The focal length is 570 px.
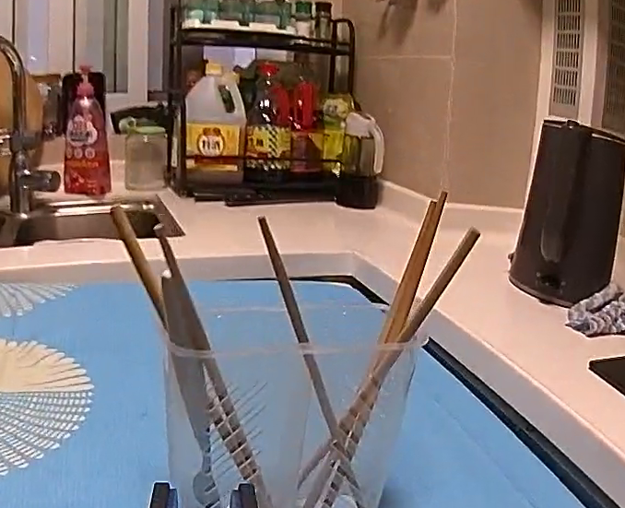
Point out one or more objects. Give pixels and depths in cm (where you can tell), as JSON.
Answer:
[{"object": "blue cloth", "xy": [611, 316], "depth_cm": 66.2}, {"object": "black kettle", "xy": [570, 219], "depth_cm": 69.0}, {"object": "clear plastic cup", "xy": [288, 441]}, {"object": "bottle rack", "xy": [279, 118], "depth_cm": 119.1}, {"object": "blue patterned mat", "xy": [482, 496], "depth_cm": 41.4}]

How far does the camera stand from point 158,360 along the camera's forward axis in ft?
1.846

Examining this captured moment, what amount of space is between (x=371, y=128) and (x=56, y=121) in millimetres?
671

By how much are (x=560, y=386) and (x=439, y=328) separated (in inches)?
7.12

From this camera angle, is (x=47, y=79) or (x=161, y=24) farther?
(x=161, y=24)

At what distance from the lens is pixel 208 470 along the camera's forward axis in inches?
12.39

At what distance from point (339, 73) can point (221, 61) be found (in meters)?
0.278

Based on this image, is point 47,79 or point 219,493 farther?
point 47,79

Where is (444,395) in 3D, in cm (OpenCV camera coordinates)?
(14.0, 14.1, 56.7)

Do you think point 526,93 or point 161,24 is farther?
point 161,24

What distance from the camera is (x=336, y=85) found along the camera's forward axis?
1.328 metres

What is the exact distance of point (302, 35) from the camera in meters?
1.210

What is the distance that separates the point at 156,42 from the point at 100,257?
76.6 cm

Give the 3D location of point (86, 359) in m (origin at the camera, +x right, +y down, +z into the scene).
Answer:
(-0.231, 0.105, 0.542)

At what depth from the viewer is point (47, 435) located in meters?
0.416

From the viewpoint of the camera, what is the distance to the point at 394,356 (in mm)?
322

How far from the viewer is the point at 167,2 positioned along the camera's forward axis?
50.18 inches

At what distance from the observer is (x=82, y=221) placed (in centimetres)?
106.4
